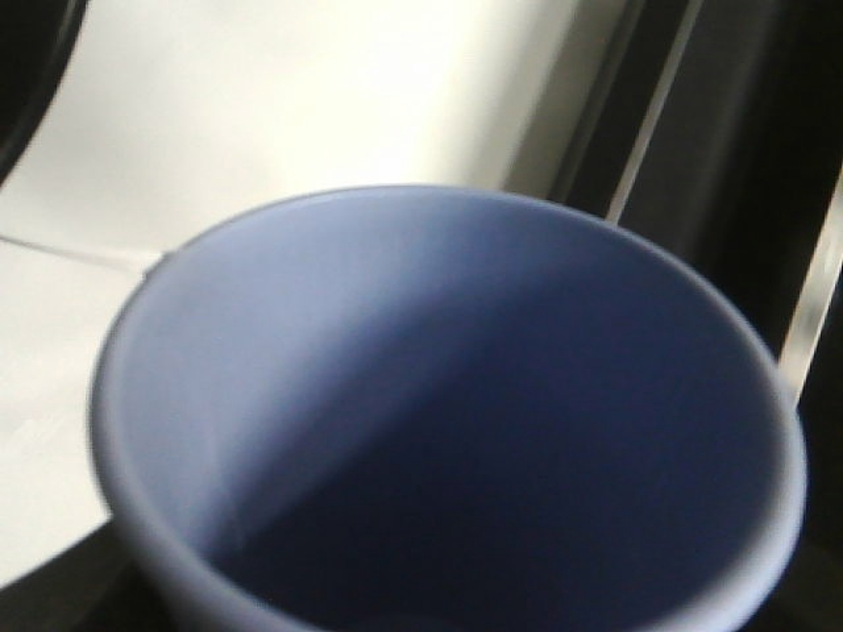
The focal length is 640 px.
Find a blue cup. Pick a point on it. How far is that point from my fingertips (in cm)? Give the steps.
Where the fingertips would meet: at (430, 477), depth ≈ 11.7 cm
Blue cup: at (397, 408), depth ≈ 14.0 cm
Ahead = object depth − fingertip depth = 14.0 − 11.7 = 2.3 cm
Right of the fingertips ≈ -0.7 cm
Down from the fingertips ≈ -0.9 cm
Distance = √(ahead² + right² + down²) = √(2.3² + (-0.7)² + (-0.9)²) = 2.6 cm
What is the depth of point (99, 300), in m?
0.370
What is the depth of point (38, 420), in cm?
36.0
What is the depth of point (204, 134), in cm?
38.6
